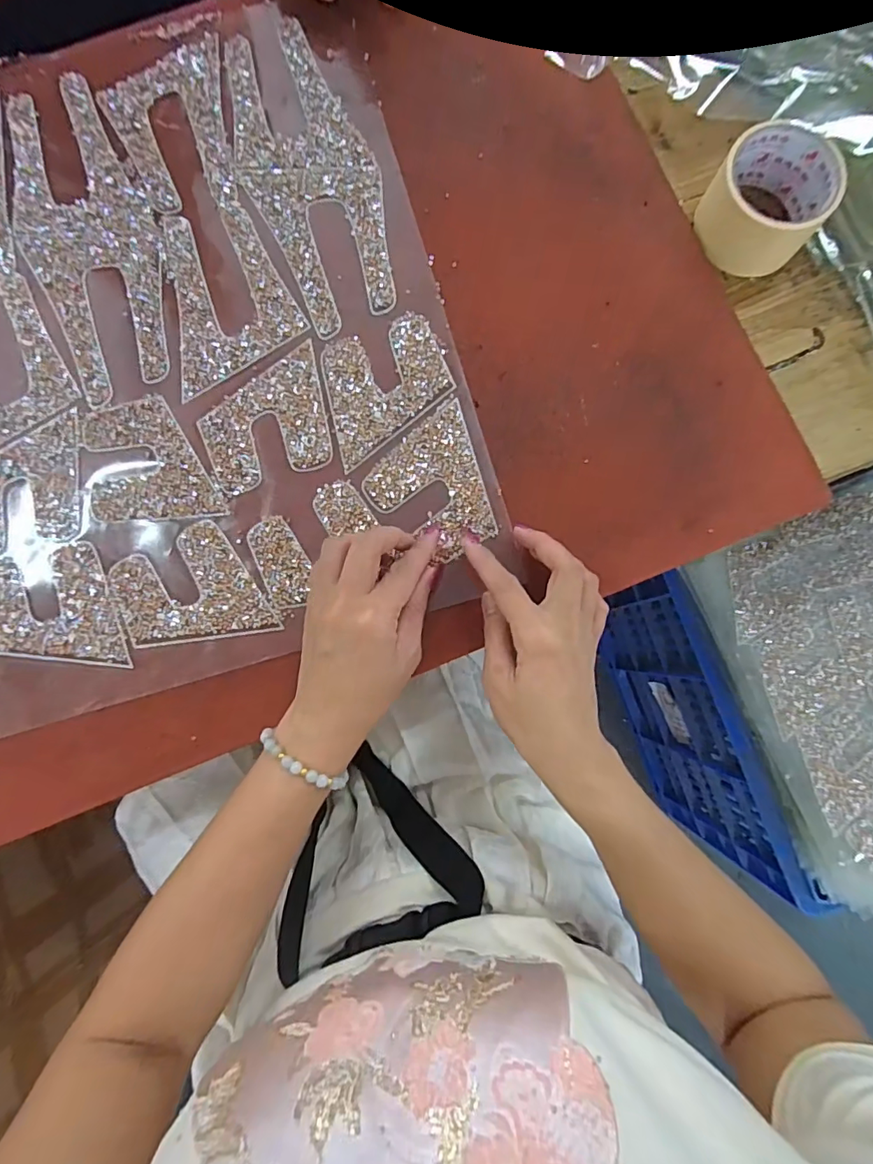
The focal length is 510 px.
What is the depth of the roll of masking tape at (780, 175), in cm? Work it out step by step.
Endpoints: (811, 130), (726, 274)
Real size ~ 12.7 cm
Size in the image = sqrt((811 - 726)**2 + (274 - 130)**2) = 167 px
Depth = focal length * real size / size in the image = 510 * 12.7 / 167 = 38.8 cm
